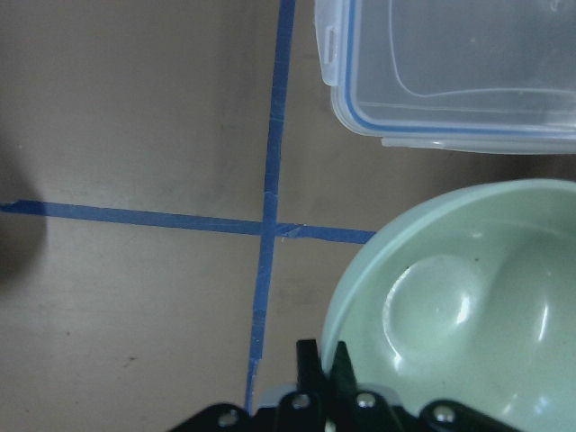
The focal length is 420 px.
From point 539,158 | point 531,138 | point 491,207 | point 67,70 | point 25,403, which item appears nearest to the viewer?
point 491,207

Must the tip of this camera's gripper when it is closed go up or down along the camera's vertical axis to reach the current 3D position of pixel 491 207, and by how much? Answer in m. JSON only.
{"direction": "up", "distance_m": 0.061}

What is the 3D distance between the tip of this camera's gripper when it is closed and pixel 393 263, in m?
0.052

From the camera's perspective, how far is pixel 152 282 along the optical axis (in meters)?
0.307

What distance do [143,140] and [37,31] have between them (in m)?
0.095

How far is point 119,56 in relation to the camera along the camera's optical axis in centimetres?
27.4

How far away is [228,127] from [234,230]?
0.239 feet

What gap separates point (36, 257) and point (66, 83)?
4.92 inches

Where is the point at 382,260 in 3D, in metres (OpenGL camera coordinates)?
(0.038, -0.018, -0.170)

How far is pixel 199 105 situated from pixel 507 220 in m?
0.203

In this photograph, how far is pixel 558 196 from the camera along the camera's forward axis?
0.515 feet

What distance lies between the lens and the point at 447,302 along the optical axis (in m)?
0.186

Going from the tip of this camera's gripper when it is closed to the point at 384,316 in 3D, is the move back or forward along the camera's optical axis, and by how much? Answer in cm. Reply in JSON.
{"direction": "forward", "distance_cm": 2.7}

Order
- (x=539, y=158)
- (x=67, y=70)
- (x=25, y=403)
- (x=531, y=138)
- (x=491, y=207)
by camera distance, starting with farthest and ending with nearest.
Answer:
(x=25, y=403), (x=539, y=158), (x=67, y=70), (x=531, y=138), (x=491, y=207)

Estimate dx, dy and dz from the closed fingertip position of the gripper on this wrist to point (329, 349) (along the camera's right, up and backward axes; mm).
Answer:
(2, 11, 15)

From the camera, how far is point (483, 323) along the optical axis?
0.614 ft

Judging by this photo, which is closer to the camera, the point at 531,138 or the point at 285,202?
the point at 531,138

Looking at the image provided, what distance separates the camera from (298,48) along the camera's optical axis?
0.277 metres

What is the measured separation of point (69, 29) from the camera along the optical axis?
0.270m

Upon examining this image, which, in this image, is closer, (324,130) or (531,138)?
(531,138)

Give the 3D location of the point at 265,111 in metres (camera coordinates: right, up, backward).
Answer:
(-0.016, 0.071, -0.285)

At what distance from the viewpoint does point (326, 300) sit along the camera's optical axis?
1.033ft

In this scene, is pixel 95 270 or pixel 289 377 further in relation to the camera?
pixel 289 377

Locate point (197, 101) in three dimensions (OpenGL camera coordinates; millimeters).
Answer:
(-62, 77, -282)

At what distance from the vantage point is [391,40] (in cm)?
20.7

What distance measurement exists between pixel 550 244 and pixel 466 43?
0.107m

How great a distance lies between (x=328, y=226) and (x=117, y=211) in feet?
0.494
